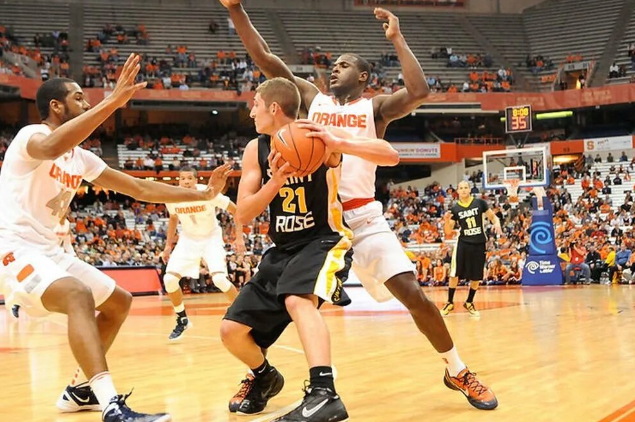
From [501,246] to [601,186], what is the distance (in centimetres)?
947

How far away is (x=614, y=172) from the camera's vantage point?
123ft

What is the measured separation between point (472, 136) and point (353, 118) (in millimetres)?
42353

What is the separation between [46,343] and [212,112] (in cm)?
3605

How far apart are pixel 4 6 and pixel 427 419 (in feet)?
145

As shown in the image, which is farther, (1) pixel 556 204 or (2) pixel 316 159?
(1) pixel 556 204

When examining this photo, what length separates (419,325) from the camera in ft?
17.2

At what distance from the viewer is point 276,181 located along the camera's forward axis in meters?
4.36

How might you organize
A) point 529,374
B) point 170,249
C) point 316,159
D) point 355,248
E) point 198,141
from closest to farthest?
point 316,159, point 355,248, point 529,374, point 170,249, point 198,141

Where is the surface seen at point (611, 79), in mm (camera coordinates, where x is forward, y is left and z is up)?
(44513, -15285, 6860)

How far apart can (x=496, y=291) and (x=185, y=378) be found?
51.5 ft

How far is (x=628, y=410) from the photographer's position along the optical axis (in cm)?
488

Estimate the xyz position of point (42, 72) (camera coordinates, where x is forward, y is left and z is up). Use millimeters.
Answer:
(39410, 12988, 6546)

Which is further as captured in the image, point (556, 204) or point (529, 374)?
point (556, 204)

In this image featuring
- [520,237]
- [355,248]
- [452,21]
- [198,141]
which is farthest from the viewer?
[452,21]

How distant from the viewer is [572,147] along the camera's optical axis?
4235 cm

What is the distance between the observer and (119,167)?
38878 mm

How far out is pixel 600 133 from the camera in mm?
45036

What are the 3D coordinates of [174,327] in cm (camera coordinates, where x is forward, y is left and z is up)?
(1227, 208, -169)

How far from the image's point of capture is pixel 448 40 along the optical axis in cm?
4889

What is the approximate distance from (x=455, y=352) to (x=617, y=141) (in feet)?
128

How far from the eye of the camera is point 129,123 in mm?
43859

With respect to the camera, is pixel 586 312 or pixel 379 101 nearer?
pixel 379 101
